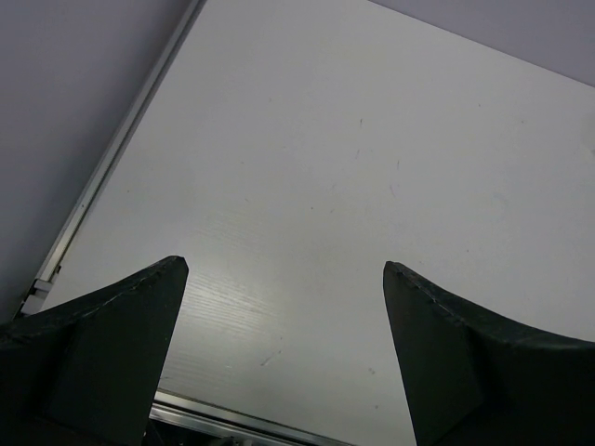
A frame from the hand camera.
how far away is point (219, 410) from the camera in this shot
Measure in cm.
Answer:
40.3
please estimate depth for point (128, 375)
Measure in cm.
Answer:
10.2
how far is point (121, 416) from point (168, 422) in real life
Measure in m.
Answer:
0.340
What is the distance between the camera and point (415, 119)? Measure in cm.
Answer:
58.2
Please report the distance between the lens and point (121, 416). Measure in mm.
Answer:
98
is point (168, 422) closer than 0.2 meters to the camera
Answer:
No.
